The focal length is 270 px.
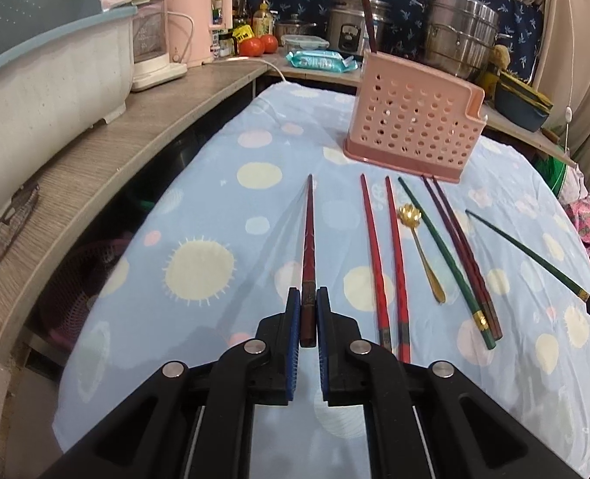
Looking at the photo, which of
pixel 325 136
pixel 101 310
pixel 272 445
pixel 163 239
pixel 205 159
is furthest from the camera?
pixel 325 136

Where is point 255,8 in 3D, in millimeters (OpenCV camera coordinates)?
(-181, -950, 789)

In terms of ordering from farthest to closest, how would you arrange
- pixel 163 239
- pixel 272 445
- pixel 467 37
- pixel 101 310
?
pixel 467 37 > pixel 163 239 > pixel 101 310 > pixel 272 445

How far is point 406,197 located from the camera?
0.306 meters

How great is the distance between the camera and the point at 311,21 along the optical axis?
0.938 meters

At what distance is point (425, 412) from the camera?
5.4 cm

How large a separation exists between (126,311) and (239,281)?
104 mm

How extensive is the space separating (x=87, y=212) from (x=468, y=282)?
38.4 centimetres

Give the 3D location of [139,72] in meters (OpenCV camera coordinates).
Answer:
(-0.341, -0.352, 0.421)

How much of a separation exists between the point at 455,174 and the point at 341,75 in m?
0.458

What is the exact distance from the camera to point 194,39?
49.5cm

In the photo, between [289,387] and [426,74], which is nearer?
[289,387]

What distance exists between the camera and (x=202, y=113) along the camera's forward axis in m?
0.366

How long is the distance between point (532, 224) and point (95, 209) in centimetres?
57.5

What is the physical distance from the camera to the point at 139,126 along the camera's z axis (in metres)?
0.307

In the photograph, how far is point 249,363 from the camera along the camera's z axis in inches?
2.72

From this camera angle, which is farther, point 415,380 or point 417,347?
point 417,347

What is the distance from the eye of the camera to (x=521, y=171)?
425 millimetres

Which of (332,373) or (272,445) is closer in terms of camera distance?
(332,373)

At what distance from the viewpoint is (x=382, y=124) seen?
30.6 cm

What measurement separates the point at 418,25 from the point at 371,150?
1.067 meters

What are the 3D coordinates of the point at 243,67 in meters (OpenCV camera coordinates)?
(-0.127, -0.401, 0.527)

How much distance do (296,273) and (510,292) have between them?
0.775 ft
